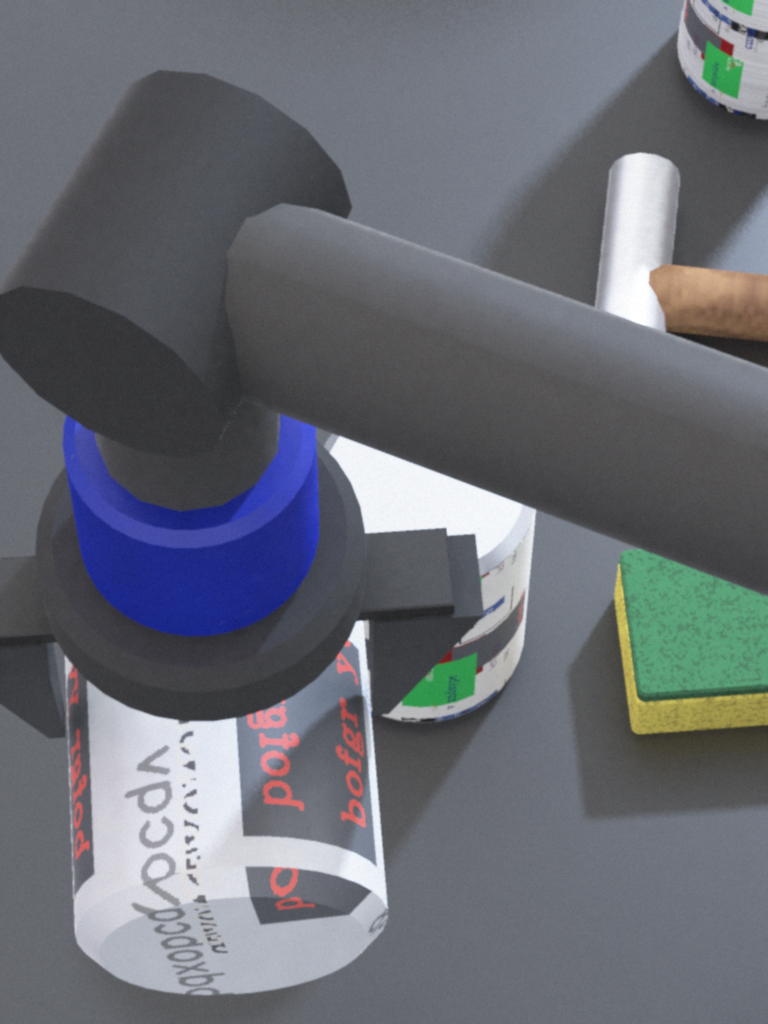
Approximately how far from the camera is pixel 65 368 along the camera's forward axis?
673 millimetres

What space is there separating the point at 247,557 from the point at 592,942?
1.277ft

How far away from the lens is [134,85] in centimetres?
68.4

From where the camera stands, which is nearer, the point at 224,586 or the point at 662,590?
the point at 224,586

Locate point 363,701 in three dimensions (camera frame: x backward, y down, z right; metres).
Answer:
(-0.879, 0.052, -0.006)

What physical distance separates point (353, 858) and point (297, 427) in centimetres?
15.1

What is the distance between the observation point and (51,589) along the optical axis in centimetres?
78.2

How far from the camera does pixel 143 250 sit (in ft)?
2.129

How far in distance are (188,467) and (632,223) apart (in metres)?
0.516

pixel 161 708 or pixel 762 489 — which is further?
pixel 161 708

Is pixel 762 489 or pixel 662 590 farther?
pixel 662 590

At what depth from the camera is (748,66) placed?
1.224 meters

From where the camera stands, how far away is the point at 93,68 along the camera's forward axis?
126.8 centimetres

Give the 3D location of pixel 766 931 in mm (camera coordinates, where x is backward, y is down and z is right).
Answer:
(-1094, 143, 130)

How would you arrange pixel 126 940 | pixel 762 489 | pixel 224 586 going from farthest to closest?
1. pixel 126 940
2. pixel 224 586
3. pixel 762 489

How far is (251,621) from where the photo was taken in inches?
30.32

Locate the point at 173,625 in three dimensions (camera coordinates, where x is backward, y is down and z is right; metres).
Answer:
(-0.766, 0.027, -0.050)

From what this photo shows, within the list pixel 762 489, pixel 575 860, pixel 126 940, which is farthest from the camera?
pixel 575 860

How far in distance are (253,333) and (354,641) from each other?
24.2 centimetres

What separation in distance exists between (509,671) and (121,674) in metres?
0.372

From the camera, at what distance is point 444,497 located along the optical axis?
104.9 cm

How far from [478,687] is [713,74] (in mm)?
278

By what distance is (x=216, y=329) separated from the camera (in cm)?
65.2
